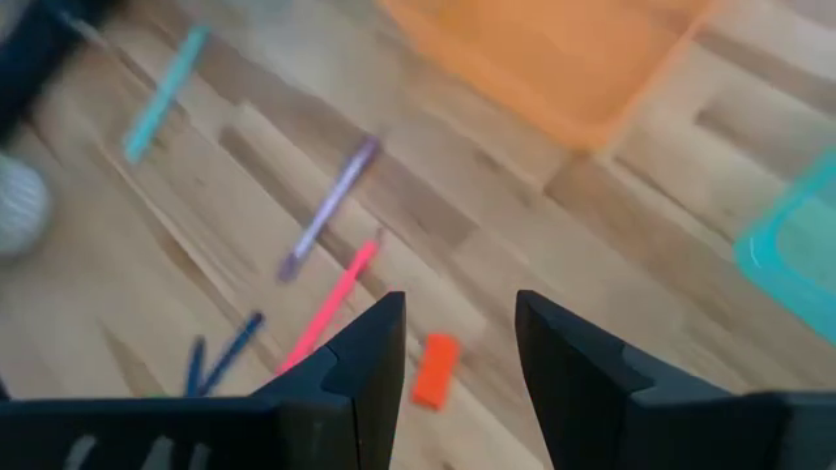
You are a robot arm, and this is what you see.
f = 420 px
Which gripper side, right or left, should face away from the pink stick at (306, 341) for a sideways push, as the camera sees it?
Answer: Right.
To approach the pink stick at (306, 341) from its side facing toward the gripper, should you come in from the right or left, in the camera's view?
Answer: Right.
